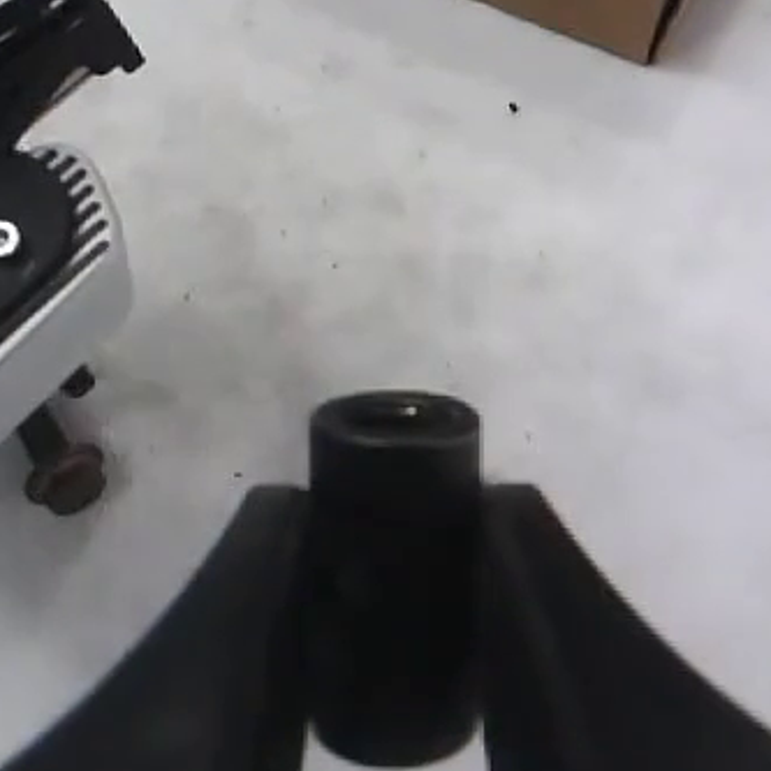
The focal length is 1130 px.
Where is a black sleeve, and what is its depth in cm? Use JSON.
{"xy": [387, 568], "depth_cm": 10.7}
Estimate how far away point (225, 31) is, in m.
0.371
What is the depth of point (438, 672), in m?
0.109
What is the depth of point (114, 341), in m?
0.318
